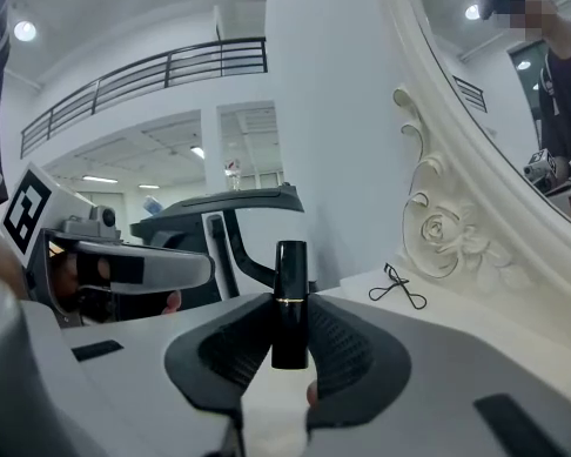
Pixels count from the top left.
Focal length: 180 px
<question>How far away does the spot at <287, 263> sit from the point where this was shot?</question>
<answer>11.3 cm</answer>
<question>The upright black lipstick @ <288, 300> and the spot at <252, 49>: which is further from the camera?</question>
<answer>The spot at <252, 49></answer>
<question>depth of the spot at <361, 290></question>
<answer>28.2 cm</answer>
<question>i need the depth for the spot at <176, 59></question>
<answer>184.0 cm</answer>
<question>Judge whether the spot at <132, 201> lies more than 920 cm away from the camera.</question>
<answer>No</answer>
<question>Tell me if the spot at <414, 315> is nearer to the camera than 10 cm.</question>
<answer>No</answer>
